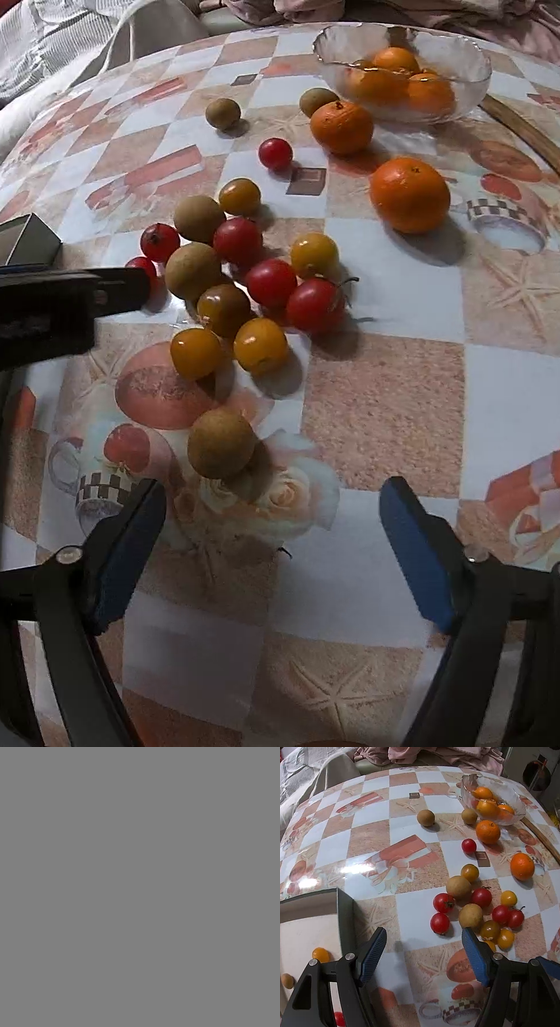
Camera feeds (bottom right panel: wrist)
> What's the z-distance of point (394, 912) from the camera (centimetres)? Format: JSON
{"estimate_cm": 14.3}
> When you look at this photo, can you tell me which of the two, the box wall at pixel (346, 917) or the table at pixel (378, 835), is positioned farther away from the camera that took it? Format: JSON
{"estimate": "table"}
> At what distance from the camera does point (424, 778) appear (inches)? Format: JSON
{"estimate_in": 9.7}
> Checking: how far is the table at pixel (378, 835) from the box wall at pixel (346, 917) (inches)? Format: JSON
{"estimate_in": 4.7}
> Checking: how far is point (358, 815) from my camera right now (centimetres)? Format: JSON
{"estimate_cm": 20.2}
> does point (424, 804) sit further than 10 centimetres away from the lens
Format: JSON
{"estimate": true}
